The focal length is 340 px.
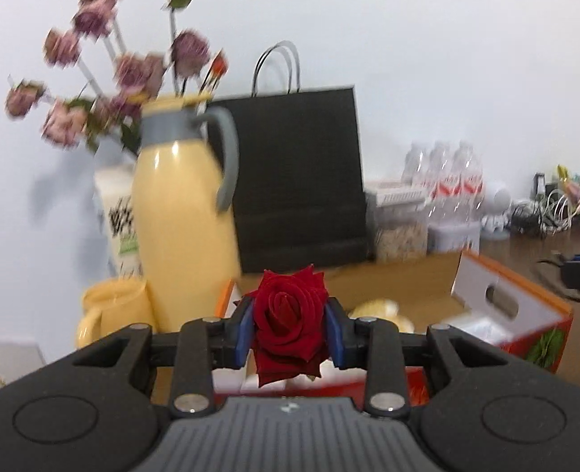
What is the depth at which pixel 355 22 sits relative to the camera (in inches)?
23.41

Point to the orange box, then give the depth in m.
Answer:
[512,318], 0.309 m

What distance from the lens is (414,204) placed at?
1.778 ft

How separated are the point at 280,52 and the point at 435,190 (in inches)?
16.64

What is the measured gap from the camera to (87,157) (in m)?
0.59

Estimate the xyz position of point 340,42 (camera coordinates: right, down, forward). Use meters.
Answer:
(0.105, -0.396, 0.603)

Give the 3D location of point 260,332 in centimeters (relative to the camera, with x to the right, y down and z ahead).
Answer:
(-1.2, 3.9, 13.1)

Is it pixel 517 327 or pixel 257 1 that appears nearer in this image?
pixel 517 327

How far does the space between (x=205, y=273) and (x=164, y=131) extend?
0.19 m

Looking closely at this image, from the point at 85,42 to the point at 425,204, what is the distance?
763 mm

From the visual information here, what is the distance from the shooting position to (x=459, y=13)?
1.992ft

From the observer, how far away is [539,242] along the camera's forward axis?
0.61m

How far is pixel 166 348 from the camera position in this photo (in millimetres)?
96

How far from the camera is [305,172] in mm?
548

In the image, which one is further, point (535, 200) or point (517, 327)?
point (535, 200)

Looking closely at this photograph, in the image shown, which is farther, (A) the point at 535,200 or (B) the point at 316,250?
(A) the point at 535,200

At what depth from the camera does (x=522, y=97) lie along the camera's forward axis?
0.68 m

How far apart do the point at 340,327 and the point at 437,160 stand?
25.85 inches
